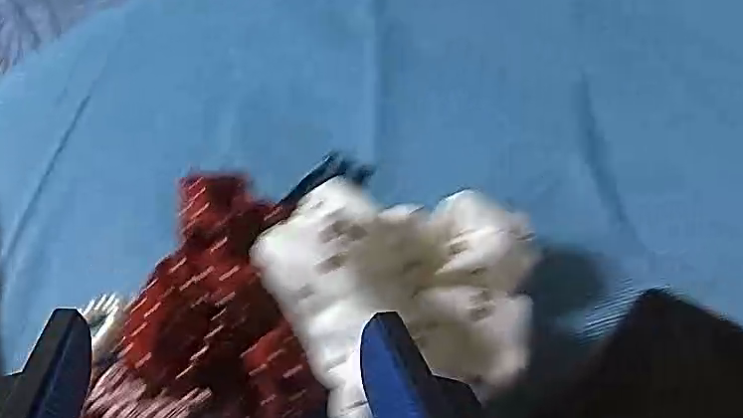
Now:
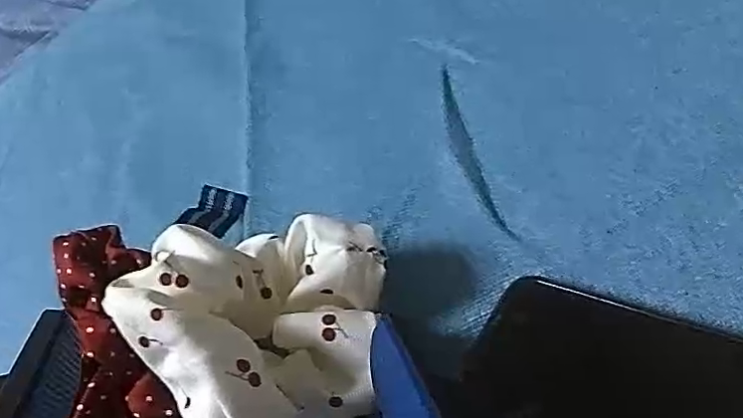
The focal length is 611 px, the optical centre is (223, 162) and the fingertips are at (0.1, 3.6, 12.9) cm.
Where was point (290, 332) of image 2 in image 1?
[438, 306]
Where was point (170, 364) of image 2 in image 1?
[325, 319]
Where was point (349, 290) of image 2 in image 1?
[502, 272]
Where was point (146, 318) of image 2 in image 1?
[311, 270]
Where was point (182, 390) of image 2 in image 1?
[331, 348]
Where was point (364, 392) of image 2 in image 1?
[503, 374]
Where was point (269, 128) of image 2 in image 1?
[393, 107]
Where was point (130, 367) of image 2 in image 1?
[266, 319]
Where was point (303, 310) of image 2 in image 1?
[451, 286]
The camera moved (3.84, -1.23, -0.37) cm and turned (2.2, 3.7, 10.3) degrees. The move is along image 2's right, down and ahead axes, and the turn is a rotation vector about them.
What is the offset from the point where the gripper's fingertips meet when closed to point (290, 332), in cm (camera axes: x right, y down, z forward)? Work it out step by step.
Same point in image 1: (438, 306)
Lens distortion: too large to triangulate
Estimated depth: about 16.5 cm
Right of the camera = (x - centre x) * depth / focal length = (290 - 223) * 16.5 / 611 = 1.8 cm
Down from the camera = (y - centre y) * depth / focal length = (332 - 162) * 16.5 / 611 = 4.6 cm
Offset = (right, down, depth) - fingertips = (1.8, 4.6, 16.5) - (0.1, 3.6, 12.9) = (1.7, 1.0, 3.6) cm
Between the fingers? no
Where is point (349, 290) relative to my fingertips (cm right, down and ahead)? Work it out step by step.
Same point in image 1: (502, 272)
Lens distortion: too large to triangulate
Estimated depth: about 17.0 cm
Right of the camera: about 3.6 cm
Down from the camera: about 3.7 cm
Offset = (right, down, depth) - fingertips = (3.6, 3.7, 17.0) - (0.1, 3.6, 12.9) = (3.5, 0.1, 4.1) cm
Between the fingers? no
